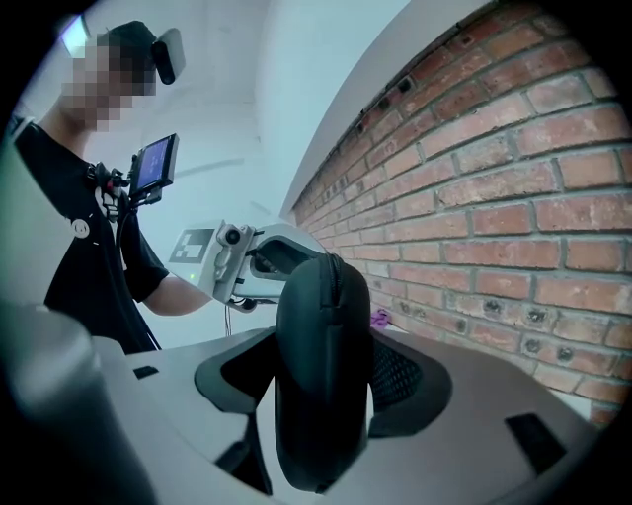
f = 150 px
How far from point (329, 325) is point (226, 180)?
A: 37 inches
B: 67 inches
=> B
What is the depth value of point (210, 153)?
A: 23 inches
B: 46 inches
C: 17 inches
D: 33 inches
=> B
What's the distance from my viewpoint to point (329, 325)? A rough figure will do.
=> 3 inches
